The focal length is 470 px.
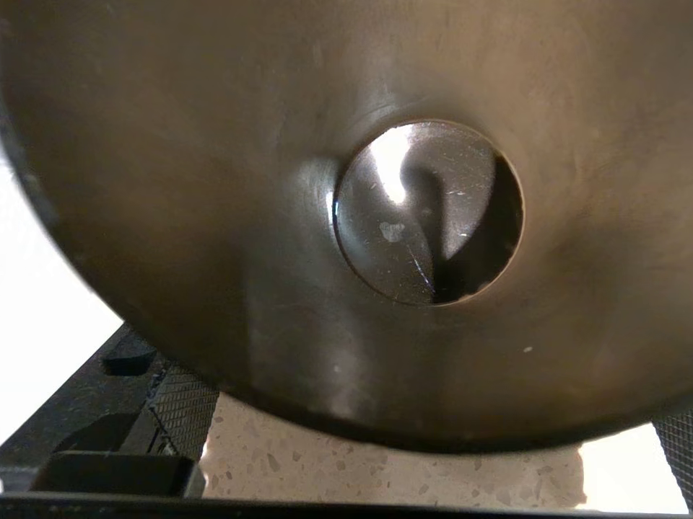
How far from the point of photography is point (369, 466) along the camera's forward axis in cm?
14.1

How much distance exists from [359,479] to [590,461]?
0.069 meters

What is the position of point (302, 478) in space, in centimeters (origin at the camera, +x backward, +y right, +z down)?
(-14.4, -1.3, 6.8)

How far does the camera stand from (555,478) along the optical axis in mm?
132

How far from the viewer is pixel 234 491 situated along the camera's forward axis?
14.7 cm

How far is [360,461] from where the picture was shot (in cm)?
14.2

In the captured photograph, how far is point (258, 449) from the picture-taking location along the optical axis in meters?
0.147

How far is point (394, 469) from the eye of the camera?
0.140m

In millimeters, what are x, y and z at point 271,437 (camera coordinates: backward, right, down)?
(-147, -23, 56)

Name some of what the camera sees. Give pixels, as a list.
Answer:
- black tumbler (215, 180)

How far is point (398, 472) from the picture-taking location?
0.140m

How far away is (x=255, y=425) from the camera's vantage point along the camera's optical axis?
0.148m
